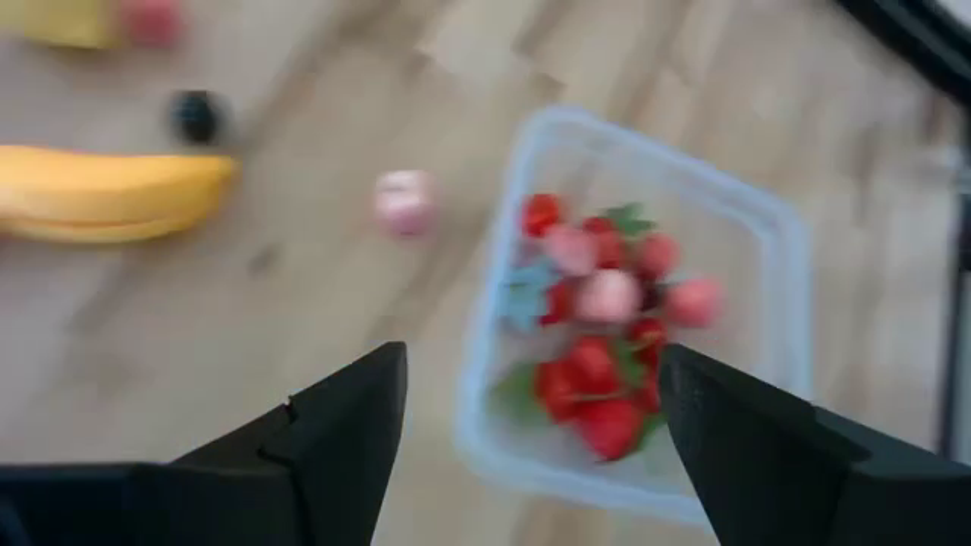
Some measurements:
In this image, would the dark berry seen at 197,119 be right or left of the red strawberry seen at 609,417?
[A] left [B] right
A
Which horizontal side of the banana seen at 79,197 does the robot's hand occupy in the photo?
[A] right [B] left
A
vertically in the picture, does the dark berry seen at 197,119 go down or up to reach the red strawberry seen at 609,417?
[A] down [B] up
A
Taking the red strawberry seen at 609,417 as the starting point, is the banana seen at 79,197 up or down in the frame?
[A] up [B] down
A
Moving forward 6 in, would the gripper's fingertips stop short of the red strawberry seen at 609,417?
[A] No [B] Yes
A
